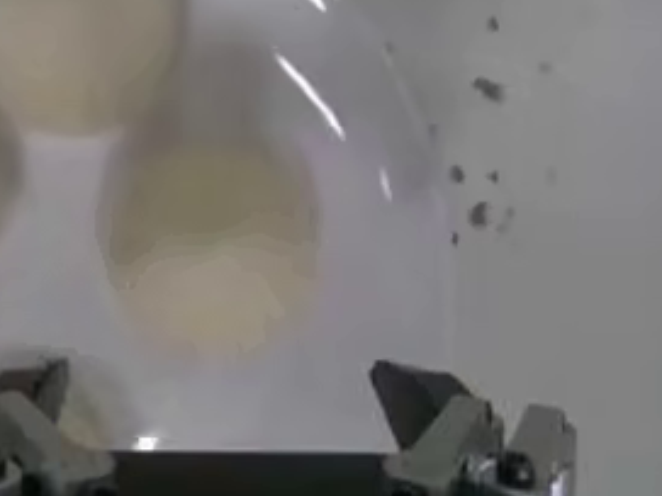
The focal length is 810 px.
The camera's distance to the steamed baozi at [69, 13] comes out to 28.6 cm.
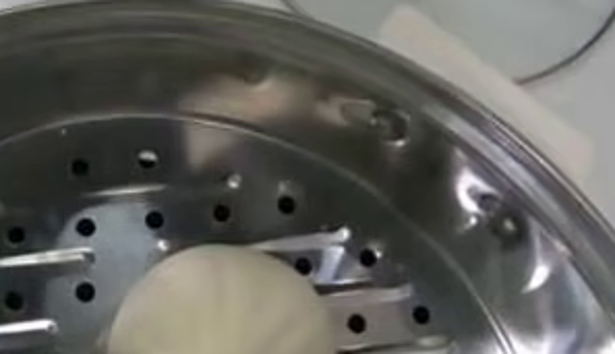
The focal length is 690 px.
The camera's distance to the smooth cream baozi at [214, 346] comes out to 22.1 cm.
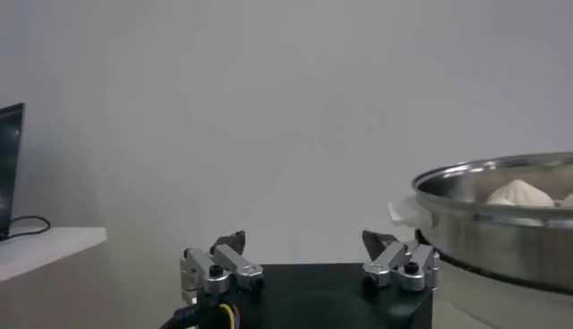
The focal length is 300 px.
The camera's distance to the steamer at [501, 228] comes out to 26.1 cm.
